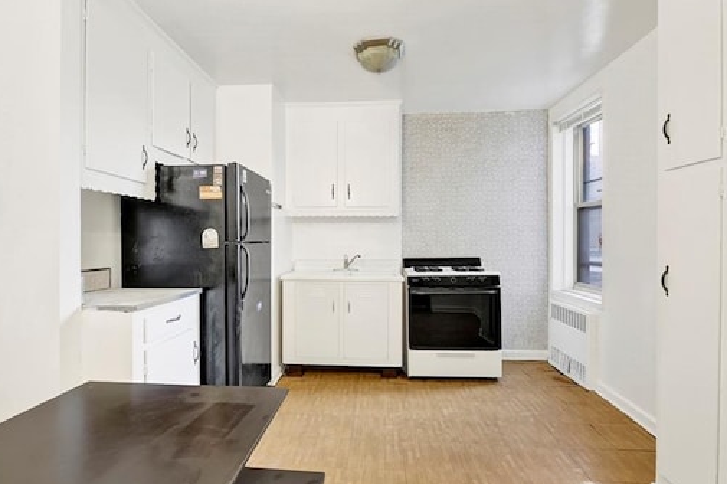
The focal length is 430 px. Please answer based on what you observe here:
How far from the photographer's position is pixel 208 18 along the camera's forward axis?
2.39 meters

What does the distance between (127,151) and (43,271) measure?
801mm

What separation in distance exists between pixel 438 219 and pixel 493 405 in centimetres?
184

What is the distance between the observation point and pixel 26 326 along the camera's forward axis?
165 cm

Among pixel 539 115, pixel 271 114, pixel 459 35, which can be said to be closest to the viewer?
pixel 459 35

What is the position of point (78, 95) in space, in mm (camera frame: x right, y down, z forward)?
(-1200, -614, 1746)

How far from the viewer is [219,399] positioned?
3.22 ft

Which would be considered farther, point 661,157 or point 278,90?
point 278,90

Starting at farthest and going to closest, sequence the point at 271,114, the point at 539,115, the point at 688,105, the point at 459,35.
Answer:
the point at 539,115
the point at 271,114
the point at 459,35
the point at 688,105

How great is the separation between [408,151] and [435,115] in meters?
0.44

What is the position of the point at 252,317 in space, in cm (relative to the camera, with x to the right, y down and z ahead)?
(-76, 51, 285)

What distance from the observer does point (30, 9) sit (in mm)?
1642

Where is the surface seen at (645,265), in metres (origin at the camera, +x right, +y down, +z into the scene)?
(1.77, 0.15, 2.75)

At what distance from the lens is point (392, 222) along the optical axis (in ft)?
13.9

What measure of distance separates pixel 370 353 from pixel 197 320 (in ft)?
5.53

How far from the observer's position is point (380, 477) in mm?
2104

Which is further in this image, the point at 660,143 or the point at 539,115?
the point at 539,115

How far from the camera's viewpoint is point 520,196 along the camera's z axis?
421 cm

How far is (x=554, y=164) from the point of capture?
161 inches

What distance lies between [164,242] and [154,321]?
0.70 m

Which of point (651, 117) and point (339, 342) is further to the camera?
point (339, 342)

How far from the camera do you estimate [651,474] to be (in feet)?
7.15

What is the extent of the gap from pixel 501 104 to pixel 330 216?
75.8 inches
